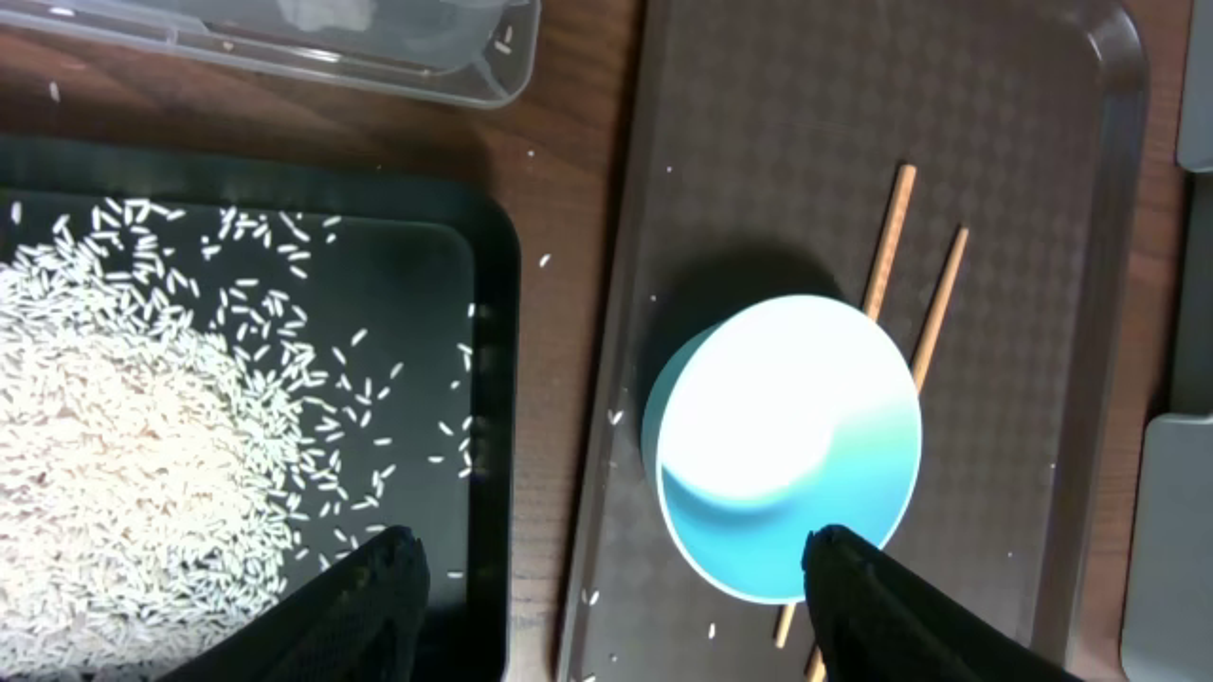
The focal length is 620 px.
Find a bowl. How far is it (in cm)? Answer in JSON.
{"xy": [781, 429], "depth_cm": 28.2}
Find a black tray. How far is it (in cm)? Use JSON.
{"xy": [419, 258], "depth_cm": 23.1}
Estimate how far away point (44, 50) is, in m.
0.19
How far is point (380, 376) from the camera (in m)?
0.23
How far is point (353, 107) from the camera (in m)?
0.22
